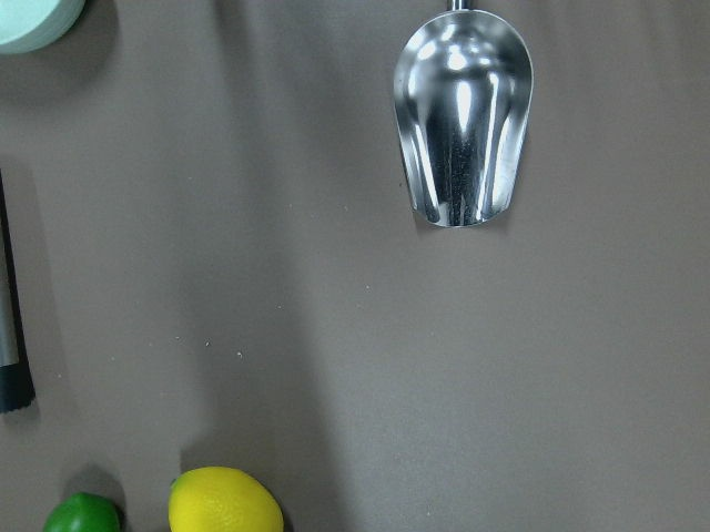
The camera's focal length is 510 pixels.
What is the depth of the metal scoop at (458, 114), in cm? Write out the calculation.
Actual size ≈ 9.3 cm
Opposite edges: (395, 114), (528, 114)
Apparent size = 528 − 395 = 133 px
Distance = focal length × actual size / apparent size = 510 × 9.3 / 133 = 35.7 cm
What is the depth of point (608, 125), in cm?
38.8
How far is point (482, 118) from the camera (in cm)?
36.4
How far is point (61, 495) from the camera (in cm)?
41.2
